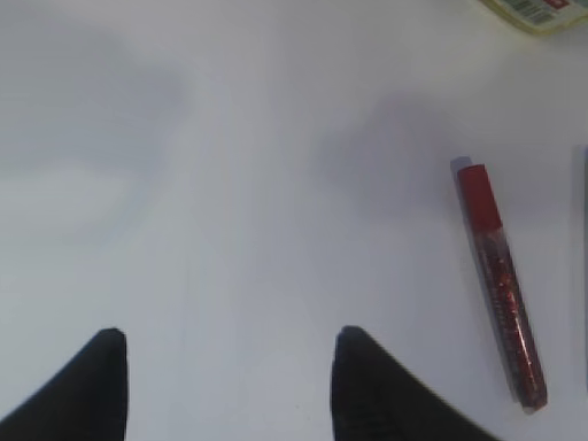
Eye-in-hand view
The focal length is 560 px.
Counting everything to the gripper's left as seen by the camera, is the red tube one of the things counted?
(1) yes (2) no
2
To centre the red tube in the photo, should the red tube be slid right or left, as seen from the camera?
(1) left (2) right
1
